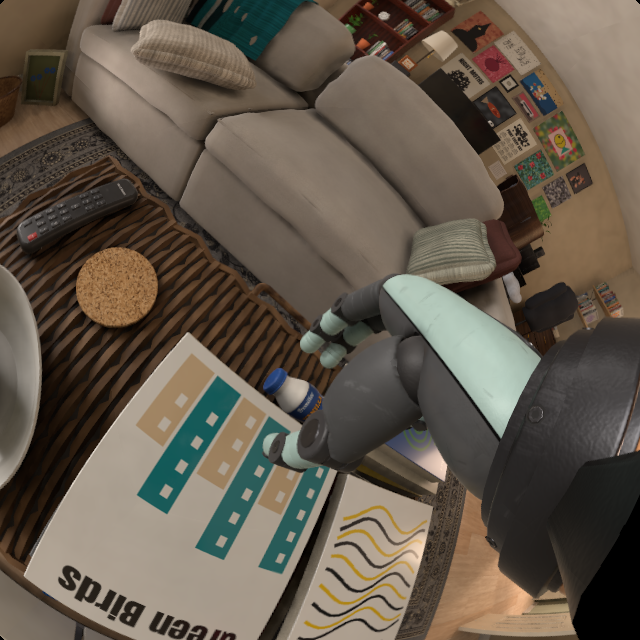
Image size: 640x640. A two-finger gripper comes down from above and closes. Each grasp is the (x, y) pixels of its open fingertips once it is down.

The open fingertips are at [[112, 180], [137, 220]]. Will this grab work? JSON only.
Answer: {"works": false, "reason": "off_balance"}

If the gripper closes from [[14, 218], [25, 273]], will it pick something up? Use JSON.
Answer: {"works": false, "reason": "off_balance"}

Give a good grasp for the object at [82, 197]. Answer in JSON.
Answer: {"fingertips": [[78, 191], [98, 236]]}

